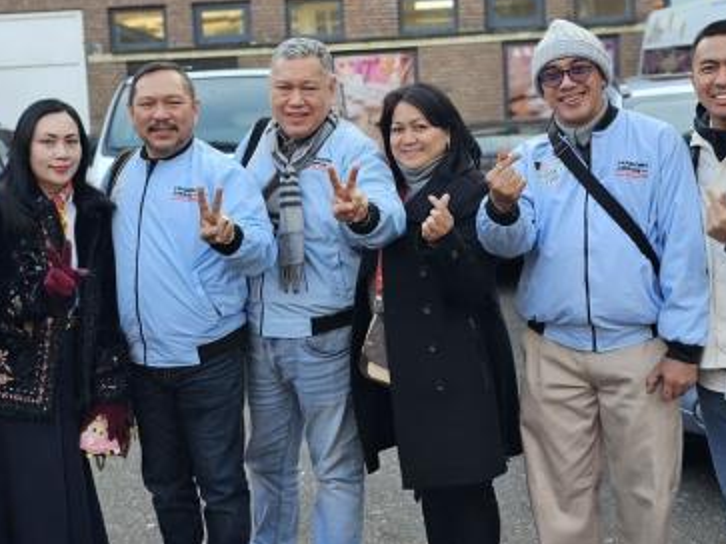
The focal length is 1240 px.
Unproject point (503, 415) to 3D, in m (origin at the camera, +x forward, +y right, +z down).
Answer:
(4.01, 0.45, 0.46)

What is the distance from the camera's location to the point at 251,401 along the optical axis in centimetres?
430

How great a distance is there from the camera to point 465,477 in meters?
3.90

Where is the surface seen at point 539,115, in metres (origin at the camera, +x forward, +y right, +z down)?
(16.26, 2.33, -2.08)

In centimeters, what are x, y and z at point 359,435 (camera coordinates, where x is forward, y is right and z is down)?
(423, -1, 55)

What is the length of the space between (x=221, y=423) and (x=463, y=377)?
810mm

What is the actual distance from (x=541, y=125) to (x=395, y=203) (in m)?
8.27

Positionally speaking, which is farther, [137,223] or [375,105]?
[375,105]

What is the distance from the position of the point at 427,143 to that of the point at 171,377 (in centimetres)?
112

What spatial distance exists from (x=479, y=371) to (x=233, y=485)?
898mm

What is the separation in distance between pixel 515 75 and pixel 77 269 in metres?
13.7

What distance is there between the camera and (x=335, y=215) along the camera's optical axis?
382cm

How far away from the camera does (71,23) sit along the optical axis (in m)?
17.3

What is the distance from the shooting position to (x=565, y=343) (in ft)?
12.3

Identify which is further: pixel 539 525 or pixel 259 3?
pixel 259 3

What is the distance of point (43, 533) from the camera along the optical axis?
3.75 m

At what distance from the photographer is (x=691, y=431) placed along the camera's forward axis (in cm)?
553

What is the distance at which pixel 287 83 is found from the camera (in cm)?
407

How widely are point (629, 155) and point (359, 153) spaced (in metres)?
0.89

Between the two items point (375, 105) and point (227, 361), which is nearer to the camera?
point (227, 361)

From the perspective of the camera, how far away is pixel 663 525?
3755mm
